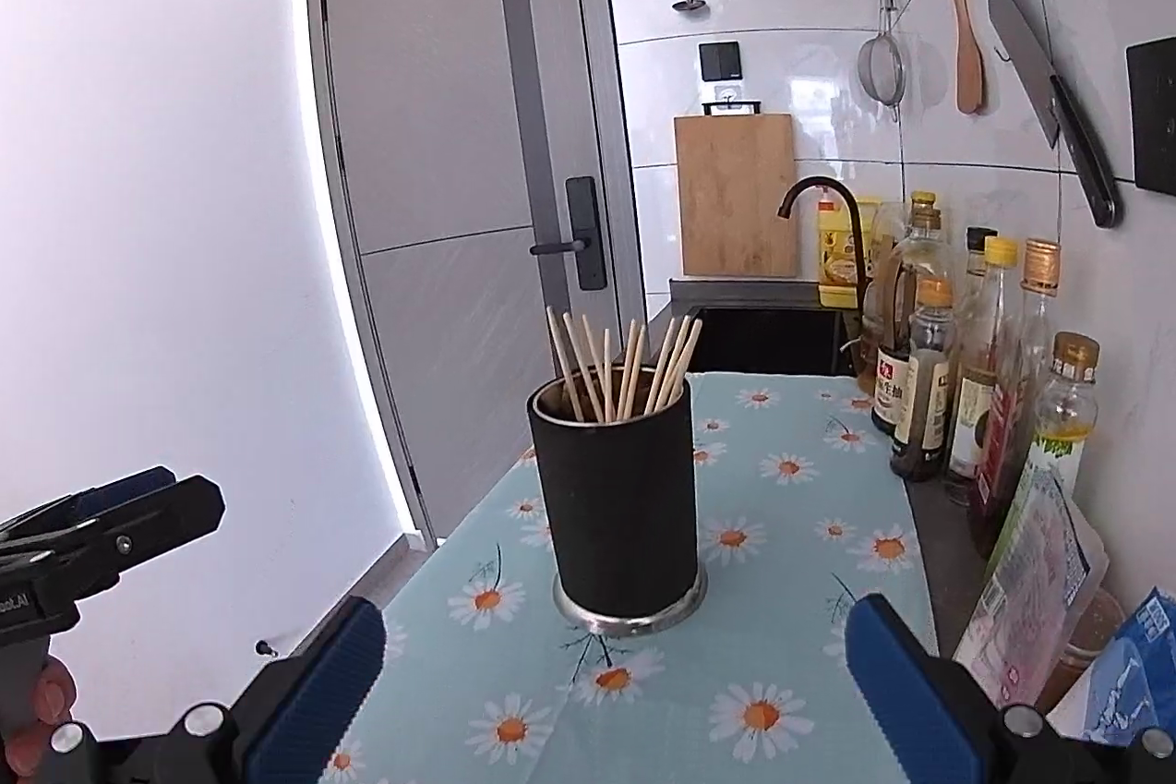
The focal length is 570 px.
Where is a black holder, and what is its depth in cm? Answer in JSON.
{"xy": [618, 486], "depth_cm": 34.2}
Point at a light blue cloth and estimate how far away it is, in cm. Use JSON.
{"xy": [711, 777], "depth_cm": 27.6}
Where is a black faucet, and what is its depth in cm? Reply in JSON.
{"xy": [813, 181], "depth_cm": 89.6}
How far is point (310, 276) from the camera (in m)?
1.476
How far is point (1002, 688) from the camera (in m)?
0.221
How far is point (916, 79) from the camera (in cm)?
71.7
